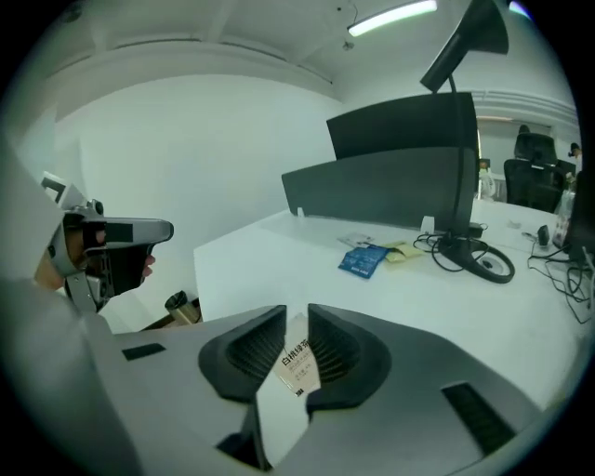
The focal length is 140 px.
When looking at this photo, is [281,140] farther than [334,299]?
Yes

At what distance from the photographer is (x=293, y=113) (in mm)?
1756

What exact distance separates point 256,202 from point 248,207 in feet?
0.374

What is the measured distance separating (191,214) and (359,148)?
1460 millimetres

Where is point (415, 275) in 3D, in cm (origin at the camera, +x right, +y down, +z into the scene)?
(24.5, 8.4, 23.0)

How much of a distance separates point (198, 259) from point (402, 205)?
82.9 centimetres

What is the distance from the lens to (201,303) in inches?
11.87

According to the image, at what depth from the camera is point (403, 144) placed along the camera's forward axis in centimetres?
39.7

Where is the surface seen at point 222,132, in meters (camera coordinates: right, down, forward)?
(-0.790, -1.113, 1.230)

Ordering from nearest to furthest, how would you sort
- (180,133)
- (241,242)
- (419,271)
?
(419,271) → (241,242) → (180,133)

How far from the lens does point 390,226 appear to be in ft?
1.425

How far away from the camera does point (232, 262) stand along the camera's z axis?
1.552 feet

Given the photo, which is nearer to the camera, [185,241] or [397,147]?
[397,147]

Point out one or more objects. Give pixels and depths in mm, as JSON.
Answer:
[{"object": "printed packet", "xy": [297, 363], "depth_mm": 153}]

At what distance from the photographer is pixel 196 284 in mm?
1264

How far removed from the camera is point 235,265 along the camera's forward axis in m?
0.450

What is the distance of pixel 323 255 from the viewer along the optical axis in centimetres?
38.7

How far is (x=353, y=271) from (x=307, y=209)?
490 mm
